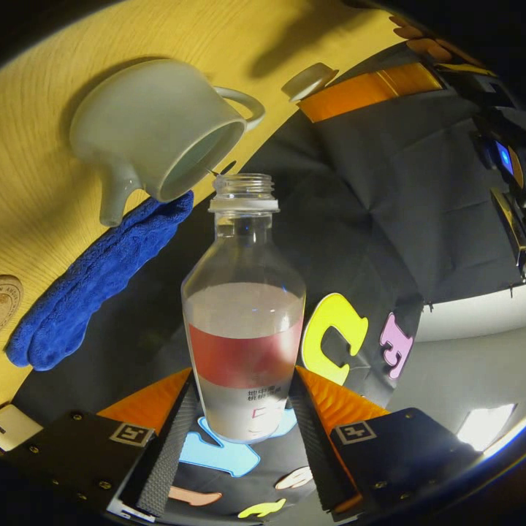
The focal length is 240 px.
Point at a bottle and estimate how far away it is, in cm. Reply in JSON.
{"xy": [242, 286], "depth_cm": 8.9}
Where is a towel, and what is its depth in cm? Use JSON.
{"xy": [47, 337], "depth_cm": 19.1}
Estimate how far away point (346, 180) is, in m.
0.73
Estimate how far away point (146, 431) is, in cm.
6.2
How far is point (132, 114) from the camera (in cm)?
6.4
